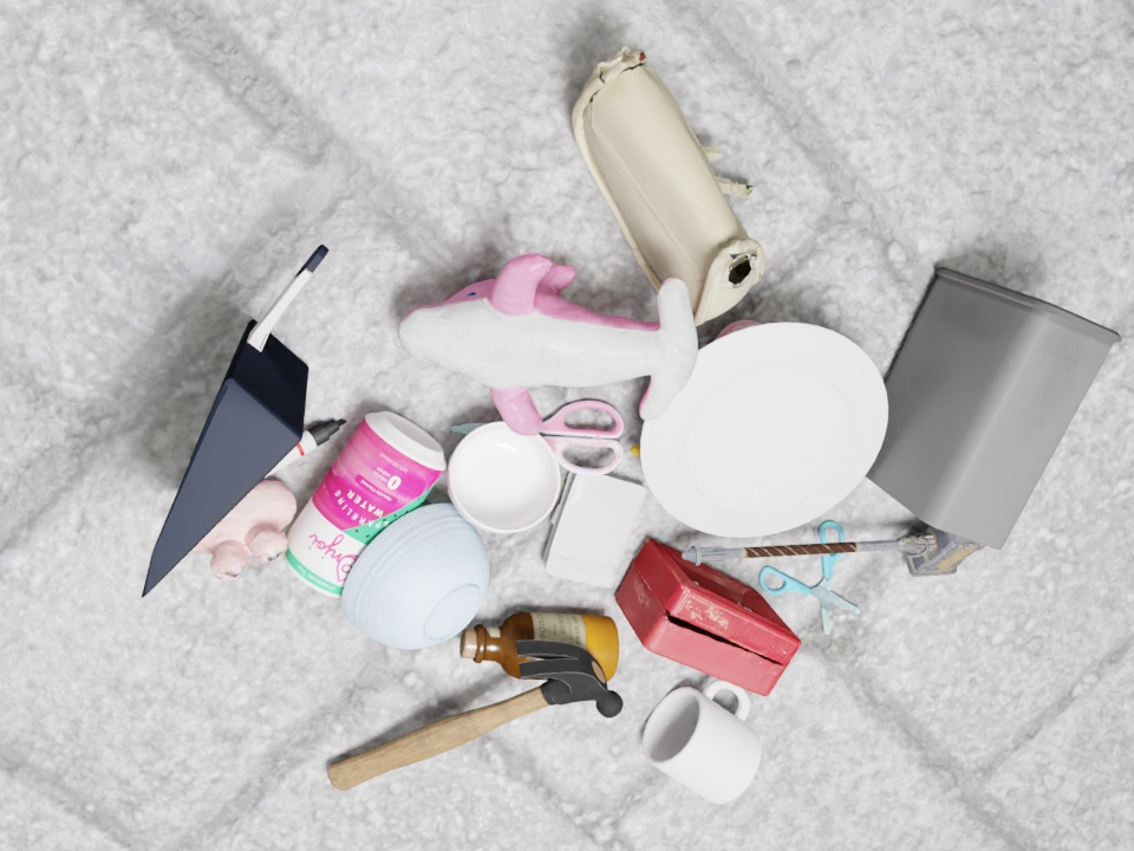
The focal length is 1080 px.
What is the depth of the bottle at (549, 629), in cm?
110.3
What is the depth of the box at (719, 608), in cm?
109.5
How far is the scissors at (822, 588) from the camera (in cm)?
117.6
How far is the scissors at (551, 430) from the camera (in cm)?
105.7
